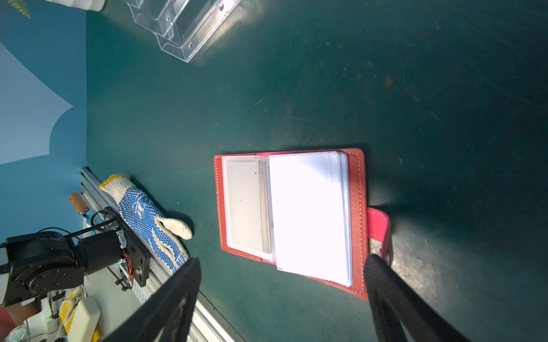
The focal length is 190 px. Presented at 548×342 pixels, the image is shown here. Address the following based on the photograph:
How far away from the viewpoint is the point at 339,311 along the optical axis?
0.158m

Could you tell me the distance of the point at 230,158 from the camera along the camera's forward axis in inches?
8.04

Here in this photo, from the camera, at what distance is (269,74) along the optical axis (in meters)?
0.179

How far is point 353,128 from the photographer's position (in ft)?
0.465

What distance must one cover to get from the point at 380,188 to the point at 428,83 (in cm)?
6.8

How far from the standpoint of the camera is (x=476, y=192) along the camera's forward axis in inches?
4.27

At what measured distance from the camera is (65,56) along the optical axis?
44.8cm

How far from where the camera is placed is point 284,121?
173 millimetres

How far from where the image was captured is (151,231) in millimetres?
308

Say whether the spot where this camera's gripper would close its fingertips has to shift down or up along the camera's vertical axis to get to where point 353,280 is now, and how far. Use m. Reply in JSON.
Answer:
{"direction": "down", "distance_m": 0.031}

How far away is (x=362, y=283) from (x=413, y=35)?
0.160 meters

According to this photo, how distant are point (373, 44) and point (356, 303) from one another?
0.588 feet

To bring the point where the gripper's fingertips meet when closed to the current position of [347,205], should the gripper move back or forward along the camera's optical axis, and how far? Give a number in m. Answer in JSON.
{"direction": "forward", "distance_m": 0.047}

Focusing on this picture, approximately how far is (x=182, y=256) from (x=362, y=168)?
267mm

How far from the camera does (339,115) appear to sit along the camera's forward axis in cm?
14.7

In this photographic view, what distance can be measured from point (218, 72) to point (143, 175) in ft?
0.775

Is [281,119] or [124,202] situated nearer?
[281,119]

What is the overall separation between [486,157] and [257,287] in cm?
21.2

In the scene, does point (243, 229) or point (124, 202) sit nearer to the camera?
point (243, 229)

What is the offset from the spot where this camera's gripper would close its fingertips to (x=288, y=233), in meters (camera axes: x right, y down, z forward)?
(0.008, 0.007, 0.076)

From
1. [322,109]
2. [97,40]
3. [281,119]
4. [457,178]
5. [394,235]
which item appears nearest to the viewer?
[457,178]

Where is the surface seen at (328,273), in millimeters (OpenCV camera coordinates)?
(44, 81, 152)

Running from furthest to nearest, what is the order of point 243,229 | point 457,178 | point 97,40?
point 97,40
point 243,229
point 457,178

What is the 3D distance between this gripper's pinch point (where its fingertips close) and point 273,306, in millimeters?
133

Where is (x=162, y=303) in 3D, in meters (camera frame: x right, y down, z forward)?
(-0.040, 0.047, 0.069)

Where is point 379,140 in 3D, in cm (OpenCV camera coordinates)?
(7.3, -1.5, 13.3)

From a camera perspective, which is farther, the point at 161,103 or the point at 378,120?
the point at 161,103
